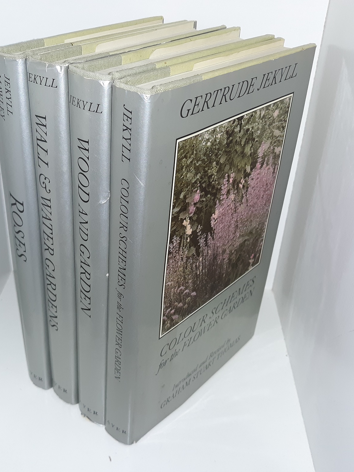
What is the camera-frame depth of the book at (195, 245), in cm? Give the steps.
Edges: (154, 70), (146, 433)
Actual span across the line of sight ≈ 21.9 cm
Span in the image = √((154 - 146)² + (433 - 70)²) = 363 px
Focal length ≈ 510 px
Depth = focal length × actual span / span in the image = 510 × 21.9 / 363 = 30.8 cm
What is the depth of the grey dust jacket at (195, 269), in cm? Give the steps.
Edges: (145, 72), (135, 442)
Actual span across the line of sight ≈ 22.4 cm
Span in the image = √((145 - 135)² + (442 - 72)²) = 370 px
Depth = focal length × actual span / span in the image = 510 × 22.4 / 370 = 30.9 cm
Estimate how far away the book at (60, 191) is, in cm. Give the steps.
Edges: (193, 28), (59, 397)
Actual span across the line of sight ≈ 26.0 cm
Span in the image = √((193 - 59)² + (397 - 28)²) = 393 px
Depth = focal length × actual span / span in the image = 510 × 26.0 / 393 = 33.7 cm
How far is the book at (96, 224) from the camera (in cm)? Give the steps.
Edges: (265, 34), (95, 423)
Actual span across the line of sight ≈ 26.8 cm
Span in the image = √((265 - 95)² + (423 - 34)²) = 425 px
Depth = focal length × actual span / span in the image = 510 × 26.8 / 425 = 32.2 cm
